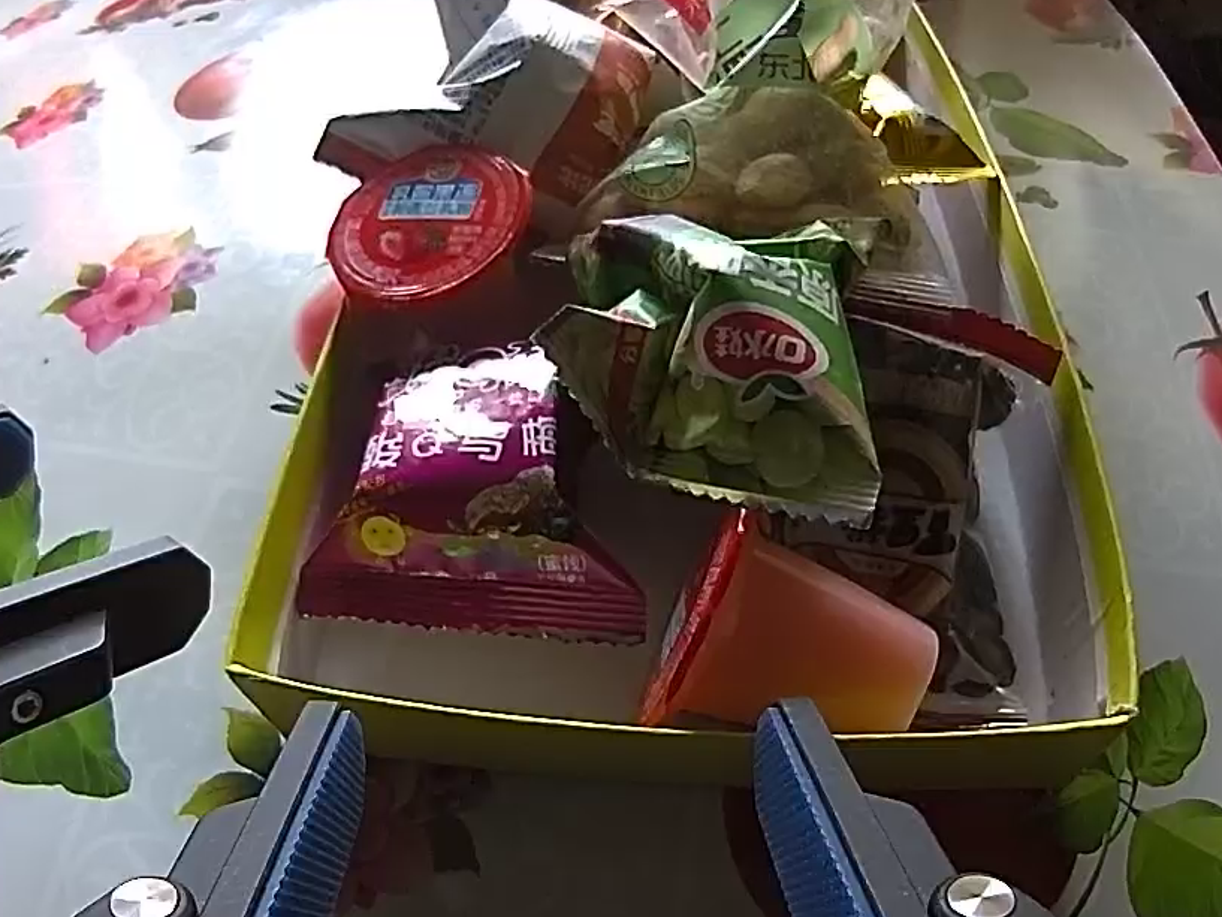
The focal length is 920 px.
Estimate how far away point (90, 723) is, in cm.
17.7
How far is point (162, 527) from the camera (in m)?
0.208
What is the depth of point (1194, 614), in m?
0.166
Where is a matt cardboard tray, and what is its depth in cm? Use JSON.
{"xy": [1064, 641], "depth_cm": 15.4}
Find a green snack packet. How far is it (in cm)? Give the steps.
Location: (706, 350)
Edges: (552, 356), (859, 374)
Span in pixels = sqrt((859 - 552)**2 + (374 - 356)**2) = 308 px
Physical span ~ 4.8 cm
Depth = focal length * physical span / span in pixels = 920 * 4.8 / 308 = 14.3 cm
